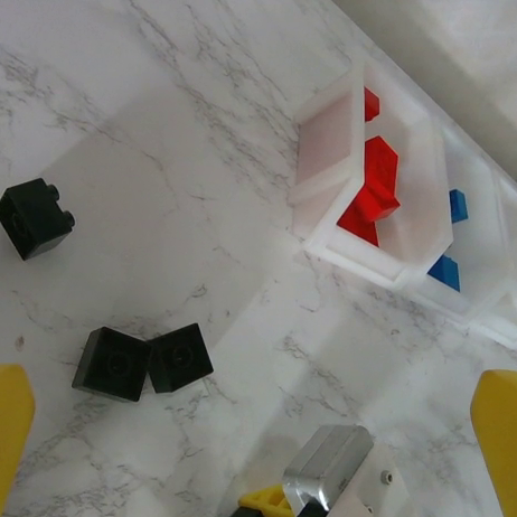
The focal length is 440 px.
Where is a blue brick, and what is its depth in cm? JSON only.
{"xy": [458, 196], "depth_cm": 49.0}
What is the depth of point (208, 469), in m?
0.269
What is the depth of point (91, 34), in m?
0.304
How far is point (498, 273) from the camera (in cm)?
44.6
